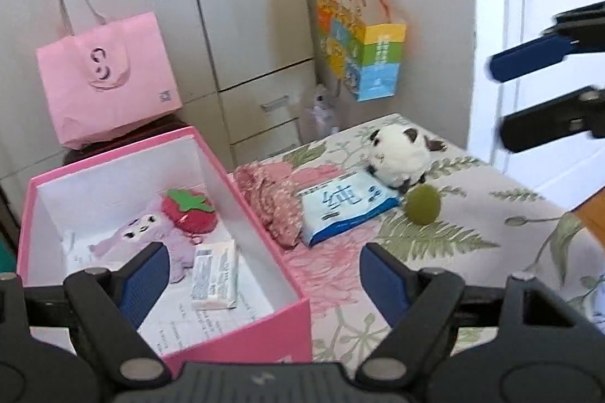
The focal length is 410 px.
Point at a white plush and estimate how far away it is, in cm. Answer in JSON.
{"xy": [400, 150], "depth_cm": 45.4}
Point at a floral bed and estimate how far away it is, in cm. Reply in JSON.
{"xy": [450, 233], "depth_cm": 40.8}
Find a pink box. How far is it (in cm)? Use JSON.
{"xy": [256, 330], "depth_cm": 23.3}
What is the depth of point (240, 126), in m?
1.302
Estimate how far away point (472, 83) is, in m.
0.736
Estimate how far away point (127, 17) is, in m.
1.001
